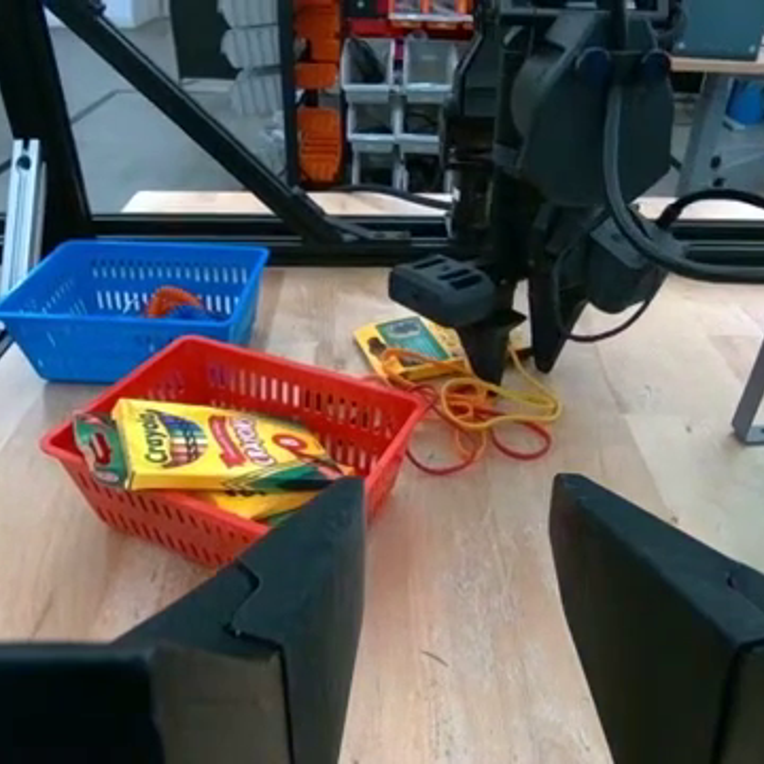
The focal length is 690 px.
On which side, left or right, of the fingers is the yellow packet at x=223, y=450? Answer: left
Along the approach direction, how far must the gripper still advance to reach the yellow packet at x=223, y=450? Answer in mm. Answer: 187 millimetres
